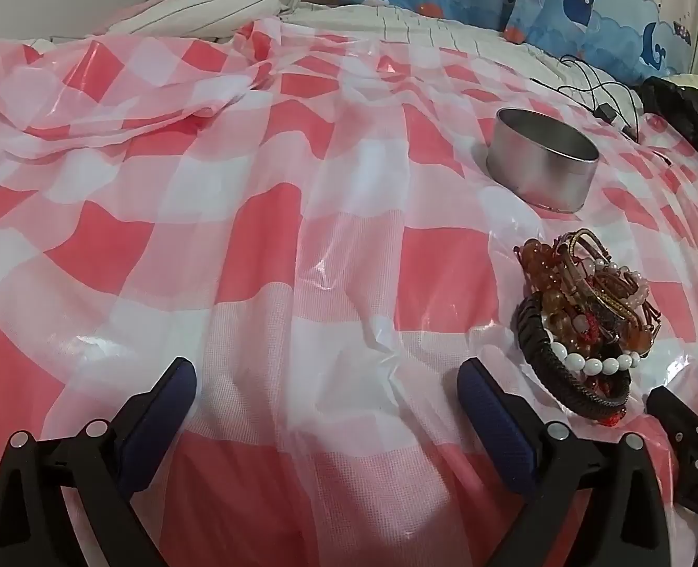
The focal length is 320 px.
[request] How far would I have to move to get from the spot at pixel (239, 20) to the round silver tin located at (542, 158) in a straight line, in m? Reply in plain English.
[reply] Straight-line distance, the spot at pixel (239, 20) to the round silver tin located at (542, 158): 0.627 metres.
[request] Could you estimate how far the spot at pixel (319, 447) is from the camera, in m? Use a full sentence.
[reply] The camera is separated from the spot at pixel (319, 447) by 0.088 metres.
[request] Verify: the round silver tin located at (542, 158) has smaller depth from the camera than the spot at pixel (137, 467). Write 1 for yes and 0 for no.
[reply] 0
[request] Estimate how far from the lens the spot at pixel (323, 295) is. Use m. Use a full sentence.
[reply] The picture puts the spot at pixel (323, 295) at a depth of 0.126 metres.
[request] Pick the nearer of the spot at pixel (180, 186) and the spot at pixel (147, 32). Use a full sentence.
[reply] Looking at the spot at pixel (180, 186) and the spot at pixel (147, 32), the camera sits closer to the spot at pixel (180, 186).
[request] How far is the spot at pixel (139, 294) from me, looking through this camera, in m? Use a full sentence.
[reply] The distance between the lens and the spot at pixel (139, 294) is 0.125 metres.
[request] For this image, is the spot at pixel (239, 20) less than 0.2 metres away from the camera? Write 1 for yes and 0 for no.
[reply] 0
